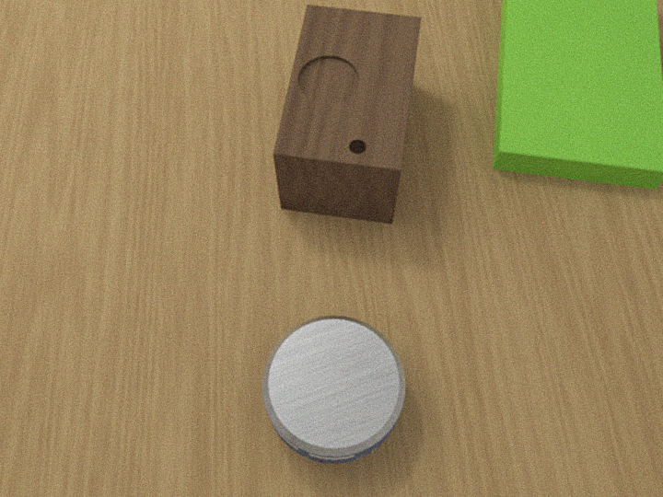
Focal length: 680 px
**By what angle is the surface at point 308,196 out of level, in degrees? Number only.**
90

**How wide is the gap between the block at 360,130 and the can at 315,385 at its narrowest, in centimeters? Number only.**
8.5

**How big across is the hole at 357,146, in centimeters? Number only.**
1.1

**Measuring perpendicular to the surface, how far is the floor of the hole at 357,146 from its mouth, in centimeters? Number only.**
0.9

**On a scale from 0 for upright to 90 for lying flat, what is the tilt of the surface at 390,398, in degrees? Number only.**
90

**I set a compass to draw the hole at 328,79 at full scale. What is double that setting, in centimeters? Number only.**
4.0

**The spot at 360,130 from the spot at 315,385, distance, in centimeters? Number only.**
16.2

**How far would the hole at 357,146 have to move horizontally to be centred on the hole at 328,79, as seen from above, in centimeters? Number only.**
5.7

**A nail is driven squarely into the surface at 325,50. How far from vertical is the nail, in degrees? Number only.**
0

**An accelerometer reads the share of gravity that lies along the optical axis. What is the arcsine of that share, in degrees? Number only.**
64

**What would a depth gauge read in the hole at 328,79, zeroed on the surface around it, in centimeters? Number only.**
0.3

